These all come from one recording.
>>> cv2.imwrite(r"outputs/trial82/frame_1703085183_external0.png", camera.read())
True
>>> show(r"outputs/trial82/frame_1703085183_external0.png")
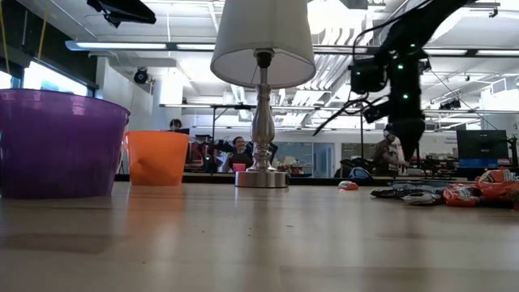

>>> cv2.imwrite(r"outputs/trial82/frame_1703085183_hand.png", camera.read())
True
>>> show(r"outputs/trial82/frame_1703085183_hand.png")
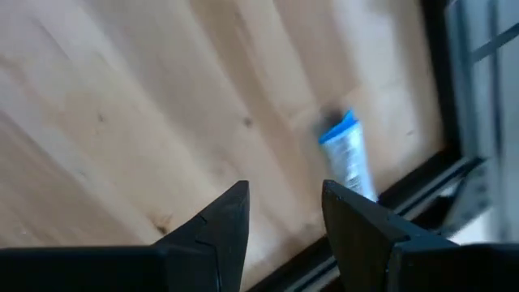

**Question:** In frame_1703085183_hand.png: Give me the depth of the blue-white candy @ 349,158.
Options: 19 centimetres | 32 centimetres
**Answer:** 19 centimetres

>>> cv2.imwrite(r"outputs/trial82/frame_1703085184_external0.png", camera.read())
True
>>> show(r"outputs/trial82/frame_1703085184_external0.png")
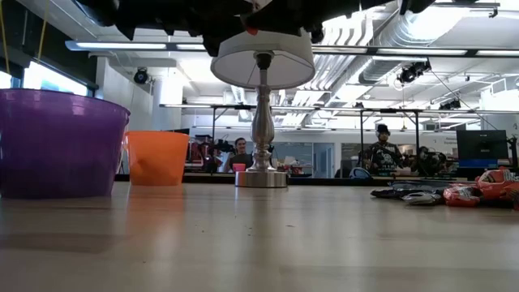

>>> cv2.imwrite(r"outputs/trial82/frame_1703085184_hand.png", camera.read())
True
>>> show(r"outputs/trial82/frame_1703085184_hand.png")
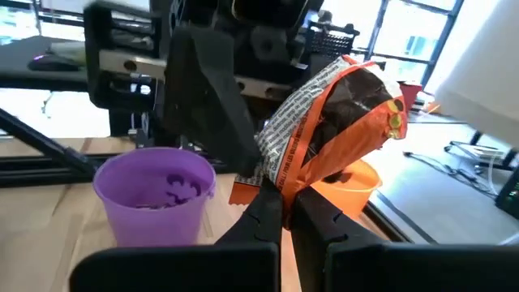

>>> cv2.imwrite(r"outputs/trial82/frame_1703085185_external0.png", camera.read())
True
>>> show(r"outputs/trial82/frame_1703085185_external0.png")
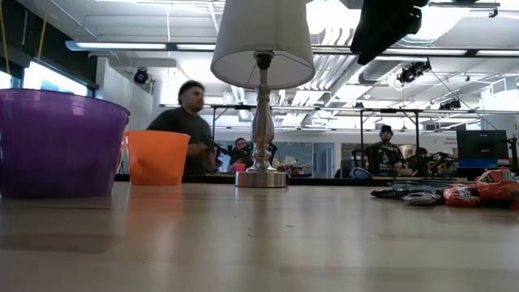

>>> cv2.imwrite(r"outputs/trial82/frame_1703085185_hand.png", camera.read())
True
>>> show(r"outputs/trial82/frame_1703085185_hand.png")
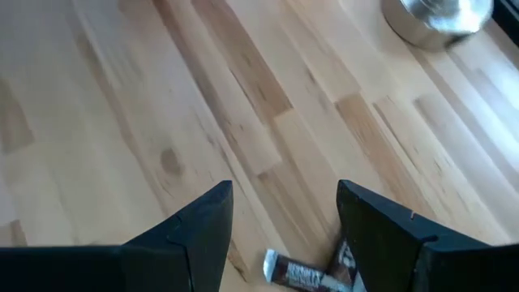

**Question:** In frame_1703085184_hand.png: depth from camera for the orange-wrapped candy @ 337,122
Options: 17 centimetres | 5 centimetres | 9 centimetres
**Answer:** 9 centimetres

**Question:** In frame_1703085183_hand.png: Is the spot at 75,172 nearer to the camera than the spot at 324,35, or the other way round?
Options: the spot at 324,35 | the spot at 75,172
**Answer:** the spot at 75,172

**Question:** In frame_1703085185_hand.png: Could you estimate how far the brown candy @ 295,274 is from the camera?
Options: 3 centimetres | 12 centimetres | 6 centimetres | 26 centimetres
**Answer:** 26 centimetres

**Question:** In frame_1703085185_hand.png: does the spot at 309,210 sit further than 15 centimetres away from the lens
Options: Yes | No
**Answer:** Yes

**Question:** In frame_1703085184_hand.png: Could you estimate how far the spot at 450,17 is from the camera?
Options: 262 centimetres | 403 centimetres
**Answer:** 403 centimetres

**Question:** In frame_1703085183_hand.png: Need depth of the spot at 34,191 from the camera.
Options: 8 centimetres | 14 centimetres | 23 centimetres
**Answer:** 14 centimetres

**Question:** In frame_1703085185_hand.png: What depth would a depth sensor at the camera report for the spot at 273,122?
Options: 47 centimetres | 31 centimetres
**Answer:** 31 centimetres

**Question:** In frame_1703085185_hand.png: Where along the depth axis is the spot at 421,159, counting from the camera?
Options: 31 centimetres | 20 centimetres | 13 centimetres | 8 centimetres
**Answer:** 31 centimetres

